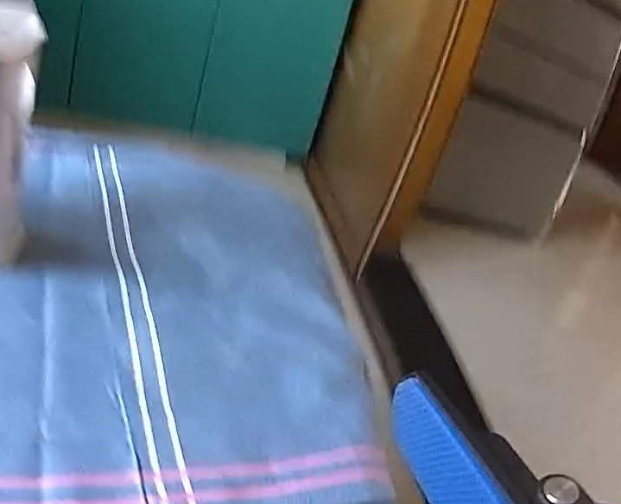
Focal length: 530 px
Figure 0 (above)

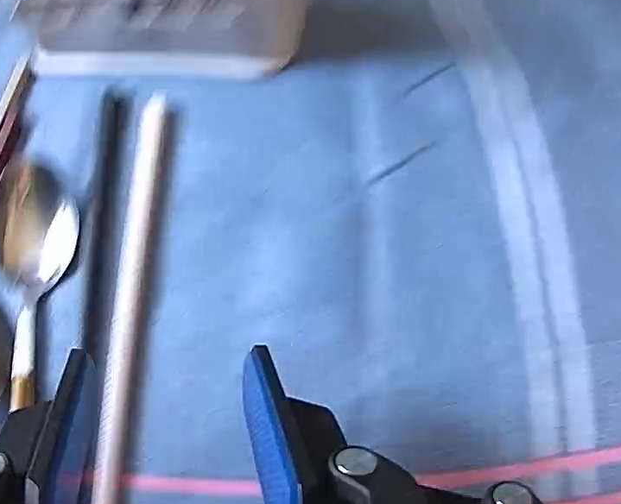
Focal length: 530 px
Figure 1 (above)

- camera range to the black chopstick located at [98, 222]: 19 cm.
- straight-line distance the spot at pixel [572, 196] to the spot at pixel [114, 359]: 18 cm.
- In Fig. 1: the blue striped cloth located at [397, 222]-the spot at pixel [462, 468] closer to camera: The spot at pixel [462, 468].
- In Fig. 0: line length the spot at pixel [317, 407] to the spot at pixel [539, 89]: 186 cm.
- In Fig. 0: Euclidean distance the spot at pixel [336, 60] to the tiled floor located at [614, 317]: 151 cm.
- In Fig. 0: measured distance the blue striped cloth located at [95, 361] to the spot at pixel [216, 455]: 9 cm.
